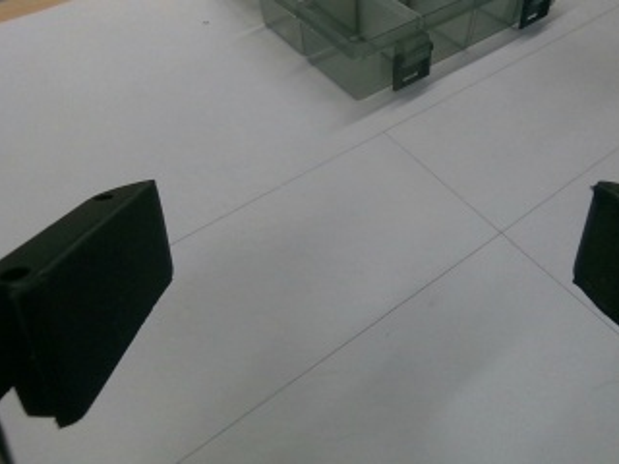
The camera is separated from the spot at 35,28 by 35.6 centimeters.
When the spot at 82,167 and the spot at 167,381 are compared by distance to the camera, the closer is the spot at 167,381.
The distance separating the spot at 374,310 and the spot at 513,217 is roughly 8.8 centimeters.
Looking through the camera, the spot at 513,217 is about 20.4 centimeters away.
